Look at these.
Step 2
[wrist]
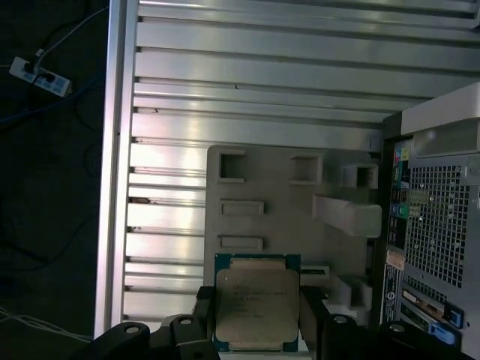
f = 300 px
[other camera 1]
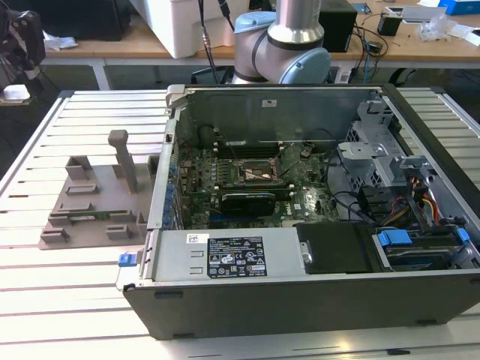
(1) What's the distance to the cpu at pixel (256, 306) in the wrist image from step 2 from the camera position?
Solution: 15.1 cm.
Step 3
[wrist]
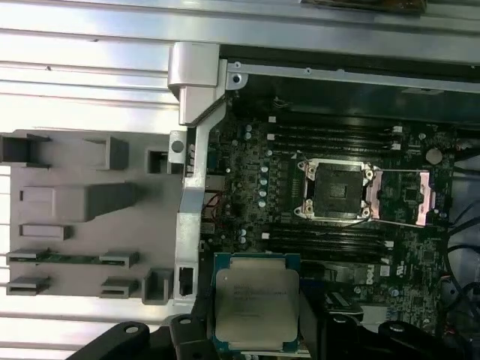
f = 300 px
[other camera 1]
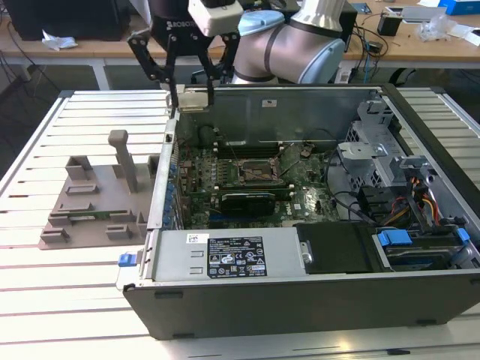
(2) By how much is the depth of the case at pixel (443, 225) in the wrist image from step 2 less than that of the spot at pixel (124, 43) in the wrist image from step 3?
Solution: 8.3 cm.
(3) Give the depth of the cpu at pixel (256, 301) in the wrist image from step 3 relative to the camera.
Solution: 15.2 cm.
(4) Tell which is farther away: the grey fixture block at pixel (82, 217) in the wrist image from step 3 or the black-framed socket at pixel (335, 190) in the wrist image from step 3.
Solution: The black-framed socket.
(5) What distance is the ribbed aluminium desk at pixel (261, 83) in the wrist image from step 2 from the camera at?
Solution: 39.3 cm.
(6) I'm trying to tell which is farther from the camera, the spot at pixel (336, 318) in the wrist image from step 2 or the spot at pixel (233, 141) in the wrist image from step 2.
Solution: The spot at pixel (233, 141) in the wrist image from step 2.
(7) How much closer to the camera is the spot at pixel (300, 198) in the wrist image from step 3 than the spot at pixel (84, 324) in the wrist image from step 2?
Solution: 85.4 cm.
